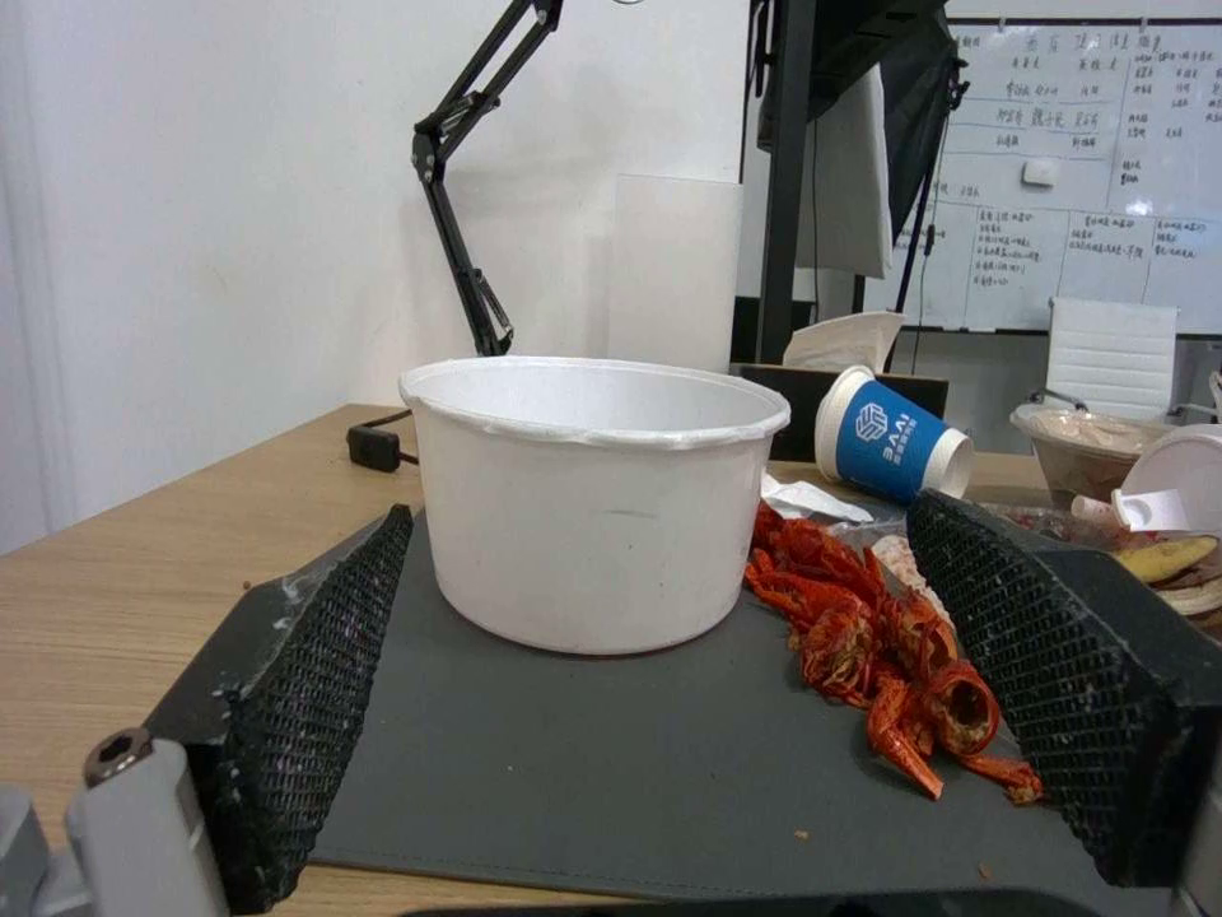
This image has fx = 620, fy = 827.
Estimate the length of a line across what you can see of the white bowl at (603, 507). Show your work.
Real size ~ 17.0 cm
Opposite edges: (424, 497), (753, 516)
Size in the image = sqrt((753 - 424)**2 + (516 - 497)**2) = 330 px
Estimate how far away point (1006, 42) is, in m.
2.17
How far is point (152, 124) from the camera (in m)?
0.74
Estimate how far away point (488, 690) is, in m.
0.28
